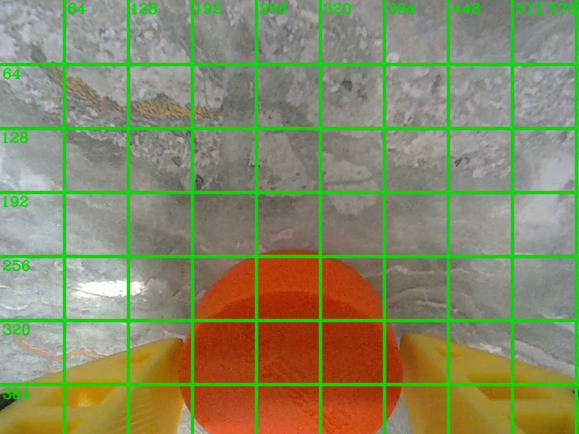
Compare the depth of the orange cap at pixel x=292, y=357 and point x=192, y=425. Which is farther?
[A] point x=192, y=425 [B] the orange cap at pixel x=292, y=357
A
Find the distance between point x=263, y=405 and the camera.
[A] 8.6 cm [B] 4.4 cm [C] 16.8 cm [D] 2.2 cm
A
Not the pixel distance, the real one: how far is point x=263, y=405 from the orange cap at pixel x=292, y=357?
1.6 cm
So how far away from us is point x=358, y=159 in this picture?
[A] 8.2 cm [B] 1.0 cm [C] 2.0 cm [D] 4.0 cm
A
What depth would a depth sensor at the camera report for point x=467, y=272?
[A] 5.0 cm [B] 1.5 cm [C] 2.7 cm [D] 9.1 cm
D
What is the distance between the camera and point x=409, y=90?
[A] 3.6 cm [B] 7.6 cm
B
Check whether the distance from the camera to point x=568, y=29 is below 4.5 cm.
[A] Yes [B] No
B
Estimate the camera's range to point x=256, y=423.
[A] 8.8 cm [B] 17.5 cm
A
